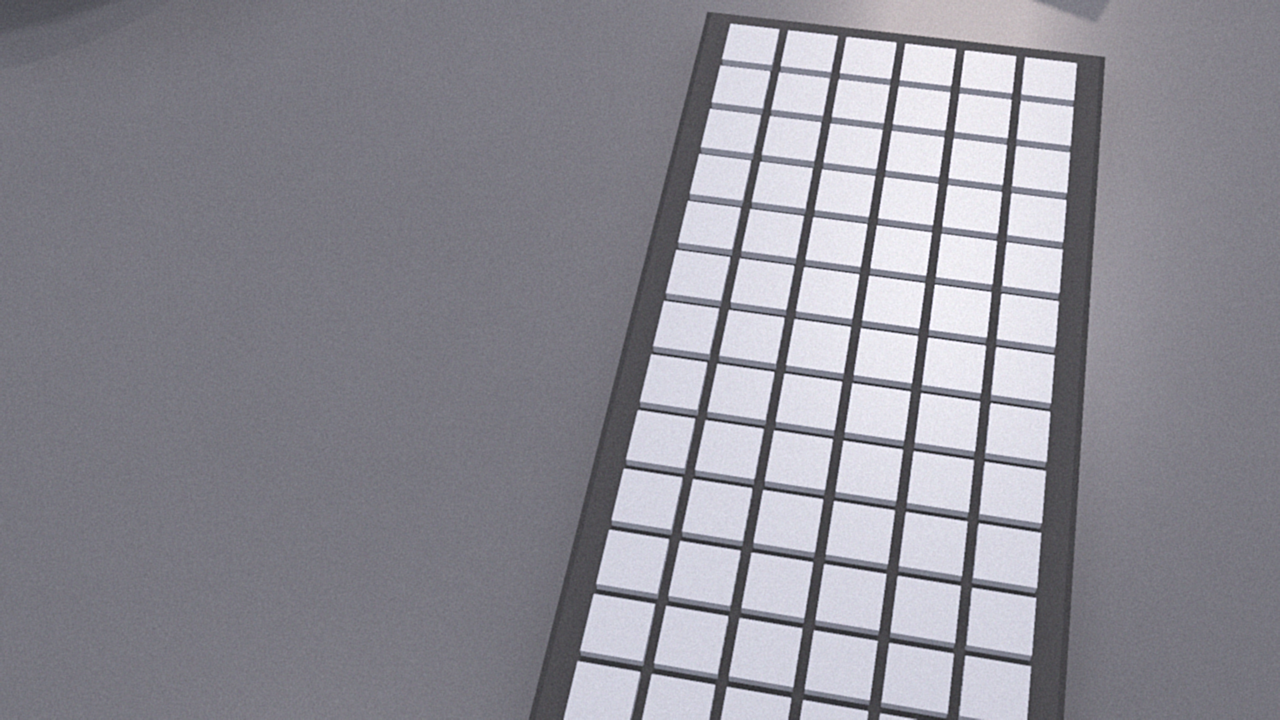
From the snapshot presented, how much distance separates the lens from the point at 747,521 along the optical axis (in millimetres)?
440

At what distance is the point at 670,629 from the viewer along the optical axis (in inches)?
16.55

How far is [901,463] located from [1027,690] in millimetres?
72

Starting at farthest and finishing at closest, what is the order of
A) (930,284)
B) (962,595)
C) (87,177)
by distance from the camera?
1. (87,177)
2. (930,284)
3. (962,595)

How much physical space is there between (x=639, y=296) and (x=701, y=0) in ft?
0.46

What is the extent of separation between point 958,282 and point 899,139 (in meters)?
0.06

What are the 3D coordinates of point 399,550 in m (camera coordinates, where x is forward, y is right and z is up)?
(0.455, -0.066, -0.052)

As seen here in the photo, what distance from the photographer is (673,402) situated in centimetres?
45.9

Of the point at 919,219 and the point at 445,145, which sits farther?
the point at 445,145

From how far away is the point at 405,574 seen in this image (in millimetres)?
451

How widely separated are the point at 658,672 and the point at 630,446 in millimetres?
65

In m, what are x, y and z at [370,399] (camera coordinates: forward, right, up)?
(0.484, -0.079, -0.012)

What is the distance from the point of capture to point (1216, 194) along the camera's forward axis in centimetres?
51.5

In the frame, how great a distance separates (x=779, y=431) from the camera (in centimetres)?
45.2

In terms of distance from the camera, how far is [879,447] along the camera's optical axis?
44.8 cm

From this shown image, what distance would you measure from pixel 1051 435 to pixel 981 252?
63 mm

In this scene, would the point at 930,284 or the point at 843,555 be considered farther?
the point at 930,284

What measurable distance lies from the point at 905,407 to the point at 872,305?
0.116 ft

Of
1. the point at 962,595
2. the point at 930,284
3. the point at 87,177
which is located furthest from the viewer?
the point at 87,177

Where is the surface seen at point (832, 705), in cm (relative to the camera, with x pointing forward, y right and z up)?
(40.7, 4.7, -8.5)

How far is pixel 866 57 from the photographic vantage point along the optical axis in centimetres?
53.0

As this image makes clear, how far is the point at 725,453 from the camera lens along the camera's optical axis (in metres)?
0.45
